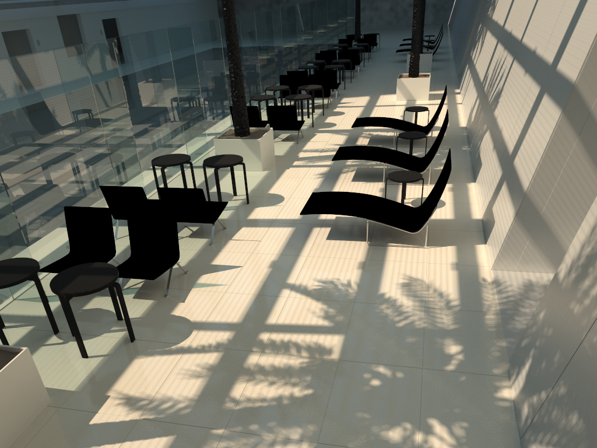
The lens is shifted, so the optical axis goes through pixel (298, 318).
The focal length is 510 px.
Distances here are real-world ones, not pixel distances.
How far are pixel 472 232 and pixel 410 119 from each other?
756 cm

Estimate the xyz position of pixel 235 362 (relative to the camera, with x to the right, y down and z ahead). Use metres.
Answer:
(-0.65, 0.45, 5.21)

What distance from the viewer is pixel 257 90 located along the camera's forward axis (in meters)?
15.1

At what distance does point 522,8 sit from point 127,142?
759 cm

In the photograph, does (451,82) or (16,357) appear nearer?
(16,357)

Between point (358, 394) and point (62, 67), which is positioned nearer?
point (358, 394)

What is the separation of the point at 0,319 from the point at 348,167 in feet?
23.4

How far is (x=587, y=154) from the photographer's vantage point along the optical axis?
220 inches

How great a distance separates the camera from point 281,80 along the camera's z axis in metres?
16.1

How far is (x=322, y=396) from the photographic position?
471cm

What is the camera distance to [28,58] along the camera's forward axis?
6.45 m

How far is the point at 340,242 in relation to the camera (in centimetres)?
749

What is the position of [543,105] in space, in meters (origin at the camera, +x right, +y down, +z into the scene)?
(2.98, -2.60, 6.20)

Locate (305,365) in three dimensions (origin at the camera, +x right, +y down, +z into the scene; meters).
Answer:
(0.07, 0.47, 5.11)

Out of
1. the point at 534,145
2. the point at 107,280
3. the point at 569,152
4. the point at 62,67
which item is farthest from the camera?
the point at 62,67

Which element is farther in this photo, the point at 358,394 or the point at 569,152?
the point at 569,152

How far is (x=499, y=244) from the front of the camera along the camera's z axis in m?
6.45

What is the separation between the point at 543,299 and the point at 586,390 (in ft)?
4.45

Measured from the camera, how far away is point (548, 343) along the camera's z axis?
4108mm

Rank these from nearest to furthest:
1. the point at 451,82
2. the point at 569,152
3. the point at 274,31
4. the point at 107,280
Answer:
the point at 107,280, the point at 569,152, the point at 274,31, the point at 451,82

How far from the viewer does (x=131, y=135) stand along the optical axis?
26.2ft

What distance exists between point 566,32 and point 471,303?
3420mm

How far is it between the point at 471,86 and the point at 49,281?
1216 centimetres
